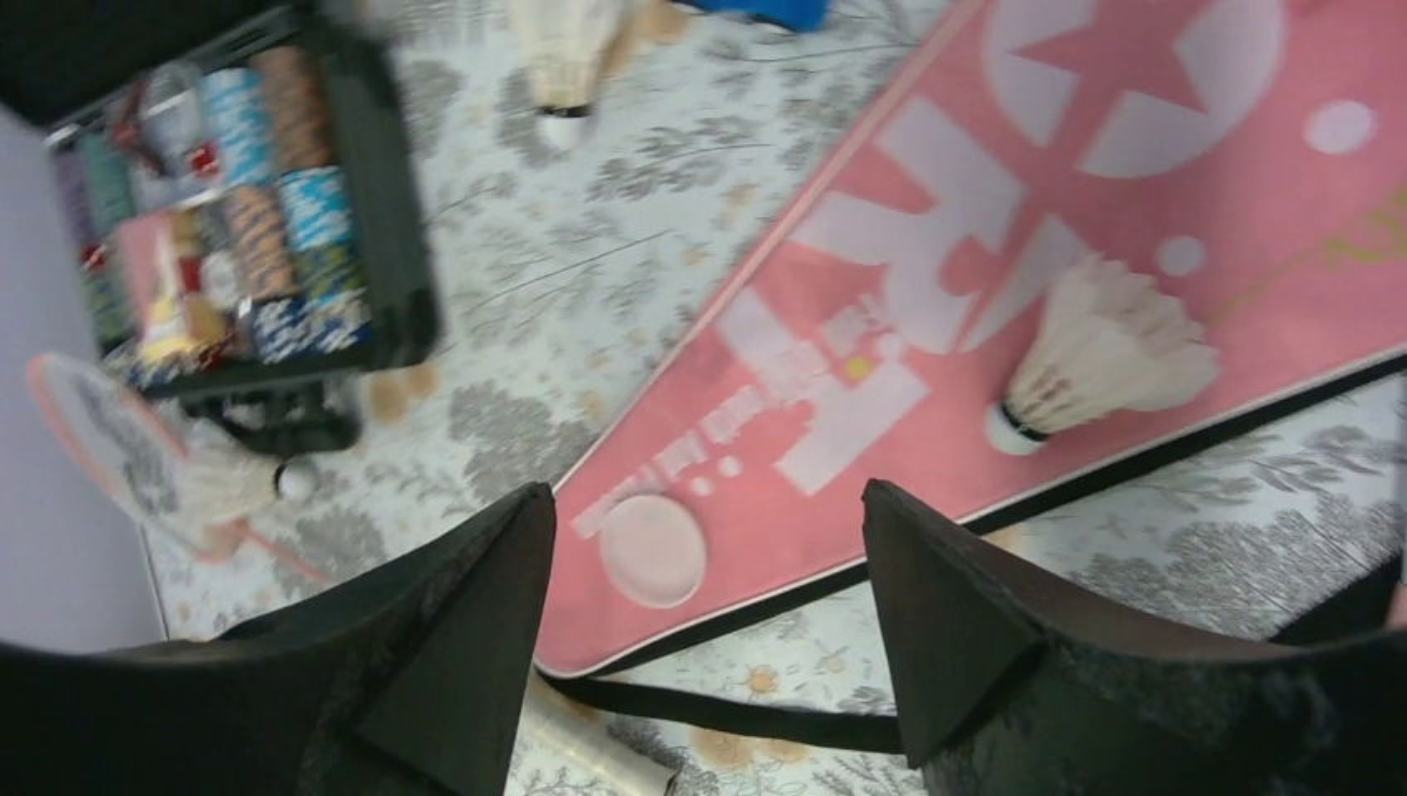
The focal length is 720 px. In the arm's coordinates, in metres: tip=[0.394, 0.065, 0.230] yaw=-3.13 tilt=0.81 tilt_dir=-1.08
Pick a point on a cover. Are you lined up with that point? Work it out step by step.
Cover: at (1029, 247)
Where the gripper would land if lowered straight down: (906, 375)
Gap right in the image ~ 0.050 m
Gap up in the image ~ 0.057 m
Image right, in the arm's axes = (cos(yaw), sin(yaw)) = (cos(-3.13), sin(-3.13)) = (-1.000, -0.012)
Image up, in the arm's axes = (-sin(yaw), cos(yaw)) = (0.012, -1.000)
Move = gap right * image right + gap up * image up = 0.050 * (-1.000, -0.012) + 0.057 * (0.012, -1.000) = (-0.049, -0.058) m
Target = tip + move = (0.394, 0.065) + (-0.049, -0.058) = (0.345, 0.007) m
Length of the move = sqrt((-0.049)**2 + (-0.058)**2) = 0.076 m
Lined up (within 0.02 m)? 0.076 >= 0.02, so no
